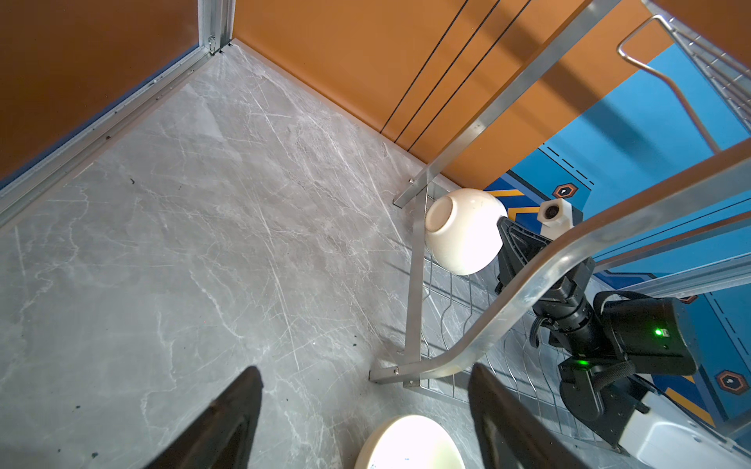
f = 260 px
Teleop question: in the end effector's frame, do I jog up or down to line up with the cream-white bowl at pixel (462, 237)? It's down.
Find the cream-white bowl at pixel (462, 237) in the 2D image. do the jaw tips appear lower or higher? In the 2D image, the jaw tips appear lower than the cream-white bowl at pixel (462, 237).
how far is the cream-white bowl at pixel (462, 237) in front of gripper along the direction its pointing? Roughly 23.1 cm.
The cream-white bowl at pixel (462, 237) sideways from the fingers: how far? 12.1 cm right, roughly.
